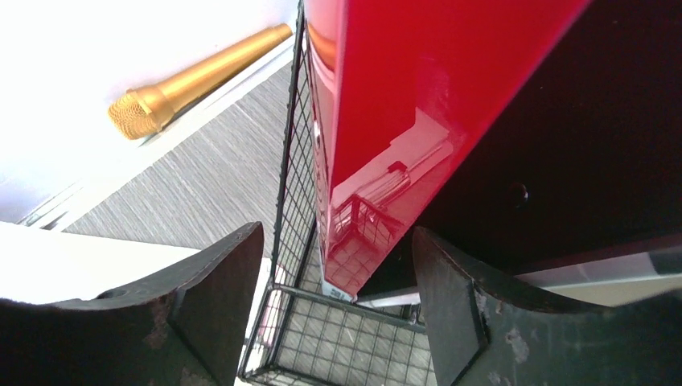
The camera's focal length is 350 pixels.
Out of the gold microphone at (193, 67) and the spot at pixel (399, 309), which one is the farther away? The gold microphone at (193, 67)
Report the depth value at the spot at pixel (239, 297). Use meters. About 0.118 m
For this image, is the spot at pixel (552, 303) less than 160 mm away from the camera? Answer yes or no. Yes
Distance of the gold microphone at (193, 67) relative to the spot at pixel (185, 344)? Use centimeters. About 37.7 cm
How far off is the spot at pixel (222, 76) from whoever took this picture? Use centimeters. About 39.6 cm
